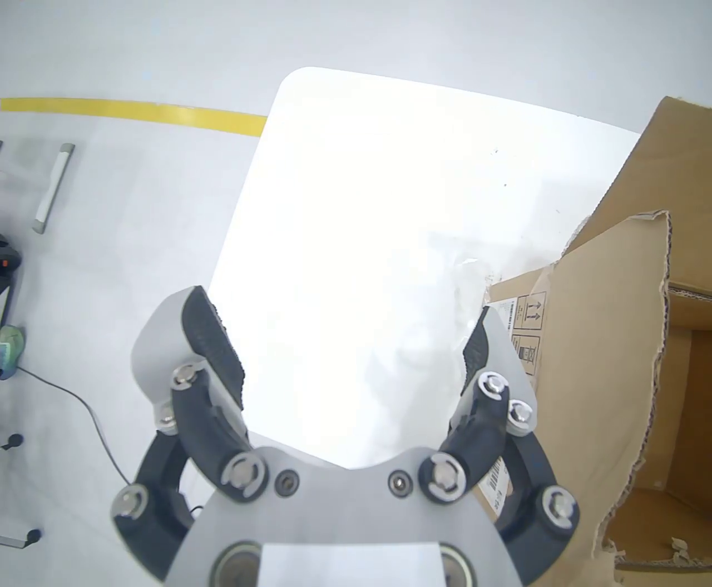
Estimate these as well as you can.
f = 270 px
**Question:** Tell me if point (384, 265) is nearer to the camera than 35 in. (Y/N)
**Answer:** Y

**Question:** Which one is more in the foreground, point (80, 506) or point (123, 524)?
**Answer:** point (123, 524)

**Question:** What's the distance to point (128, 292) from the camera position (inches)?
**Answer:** roughly 44.2 in

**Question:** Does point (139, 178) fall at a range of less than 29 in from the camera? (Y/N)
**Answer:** N

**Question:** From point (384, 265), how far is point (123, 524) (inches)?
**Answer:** roughly 14.3 in

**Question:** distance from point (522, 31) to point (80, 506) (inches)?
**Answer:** roughly 112.0 in

